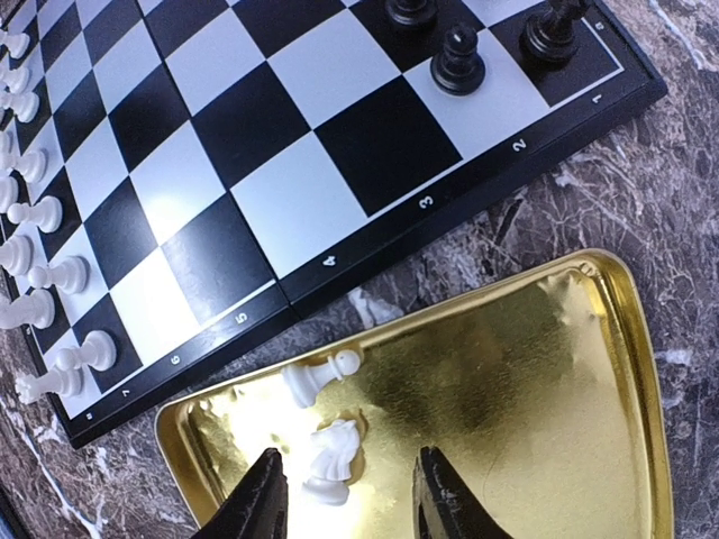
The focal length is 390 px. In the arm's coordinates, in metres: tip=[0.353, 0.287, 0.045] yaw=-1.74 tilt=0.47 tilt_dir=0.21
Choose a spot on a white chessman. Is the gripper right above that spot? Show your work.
White chessman: pixel (306, 381)
Spot straight below the gripper: (367, 423)
Error right in the picture ~ -0.017 m
Error up in the picture ~ 0.018 m
Picture right, in the arm's axes = (cos(yaw), sin(yaw)) = (cos(-1.74), sin(-1.74)) = (-0.168, -0.986)
Picture up, in the arm's axes = (-sin(yaw), cos(yaw)) = (0.986, -0.168)
Move = error right * picture right + error up * picture up = -0.017 * (-0.168, -0.986) + 0.018 * (0.986, -0.168) = (0.021, 0.014) m
Target = tip + move = (0.353, 0.287) + (0.021, 0.014) = (0.374, 0.301) m
Distance to move = sqrt(0.021**2 + 0.014**2) = 0.025 m
Lined up (within 0.02 m)? 0.025 >= 0.02, so no
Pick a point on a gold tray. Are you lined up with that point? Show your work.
Gold tray: pixel (525, 375)
Spot straight below the gripper: (367, 423)
Error right in the picture ~ 0.052 m
Error up in the picture ~ 0.018 m
Picture right, in the arm's axes = (cos(yaw), sin(yaw)) = (cos(-1.74), sin(-1.74)) = (-0.168, -0.986)
Picture up, in the arm's axes = (-sin(yaw), cos(yaw)) = (0.986, -0.168)
Move = error right * picture right + error up * picture up = 0.052 * (-0.168, -0.986) + 0.018 * (0.986, -0.168) = (0.009, -0.054) m
Target = tip + move = (0.353, 0.287) + (0.009, -0.054) = (0.362, 0.233) m
Distance to move = sqrt(0.009**2 + (-0.054)**2) = 0.055 m
Lined up (within 0.02 m)? 0.055 >= 0.02, so no
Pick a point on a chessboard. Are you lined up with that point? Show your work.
Chessboard: pixel (251, 154)
Spot straight below the gripper: (367, 423)
Error right in the picture ~ -0.033 m
Error up in the picture ~ 0.088 m
Picture right, in the arm's axes = (cos(yaw), sin(yaw)) = (cos(-1.74), sin(-1.74)) = (-0.168, -0.986)
Picture up, in the arm's axes = (-sin(yaw), cos(yaw)) = (0.986, -0.168)
Move = error right * picture right + error up * picture up = -0.033 * (-0.168, -0.986) + 0.088 * (0.986, -0.168) = (0.092, 0.018) m
Target = tip + move = (0.353, 0.287) + (0.092, 0.018) = (0.445, 0.305) m
Distance to move = sqrt(0.092**2 + 0.018**2) = 0.094 m
Lined up (within 0.02 m)? 0.094 >= 0.02, so no
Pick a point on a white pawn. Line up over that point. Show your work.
White pawn: pixel (98, 353)
Spot straight below the gripper: (367, 423)
Error right in the picture ~ -0.097 m
Error up in the picture ~ 0.022 m
Picture right, in the arm's axes = (cos(yaw), sin(yaw)) = (cos(-1.74), sin(-1.74)) = (-0.168, -0.986)
Picture up, in the arm's axes = (-sin(yaw), cos(yaw)) = (0.986, -0.168)
Move = error right * picture right + error up * picture up = -0.097 * (-0.168, -0.986) + 0.022 * (0.986, -0.168) = (0.038, 0.092) m
Target = tip + move = (0.353, 0.287) + (0.038, 0.092) = (0.391, 0.379) m
Distance to move = sqrt(0.038**2 + 0.092**2) = 0.100 m
Lined up before moving (within 0.02 m)? 0.100 >= 0.02, so no
